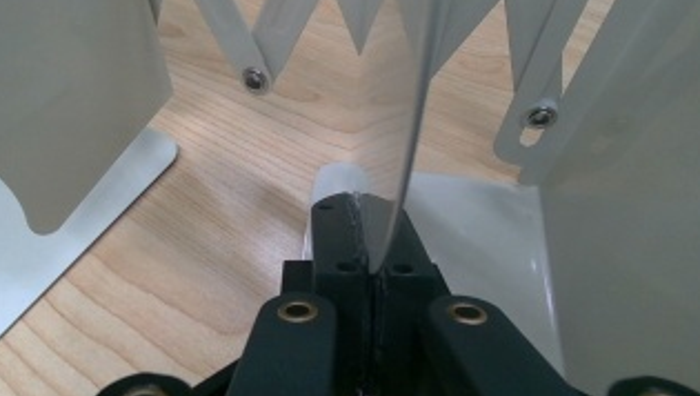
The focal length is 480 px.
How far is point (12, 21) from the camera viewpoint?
0.387ft

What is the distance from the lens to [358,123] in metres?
0.21

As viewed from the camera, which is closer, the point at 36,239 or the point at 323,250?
the point at 323,250

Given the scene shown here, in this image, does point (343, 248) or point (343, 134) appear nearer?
point (343, 248)

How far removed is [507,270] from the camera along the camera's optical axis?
173mm

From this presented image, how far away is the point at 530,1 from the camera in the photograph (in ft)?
0.34

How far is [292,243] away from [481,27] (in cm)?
15.8

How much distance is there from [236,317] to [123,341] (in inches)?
1.44

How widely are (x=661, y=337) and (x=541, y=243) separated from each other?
77 millimetres

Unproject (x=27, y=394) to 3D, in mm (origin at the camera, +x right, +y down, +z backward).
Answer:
(-97, 59, -136)

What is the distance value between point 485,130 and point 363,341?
15.1 cm

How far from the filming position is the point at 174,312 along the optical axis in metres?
0.15

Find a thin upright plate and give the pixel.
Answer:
[412,87]

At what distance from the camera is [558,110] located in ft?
0.47

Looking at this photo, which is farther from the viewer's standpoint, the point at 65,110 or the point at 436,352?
the point at 65,110

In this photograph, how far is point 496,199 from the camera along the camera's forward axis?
0.19 m

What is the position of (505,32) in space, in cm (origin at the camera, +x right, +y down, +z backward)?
(7.8, -8.3, -25.3)

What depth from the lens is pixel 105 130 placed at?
170 millimetres
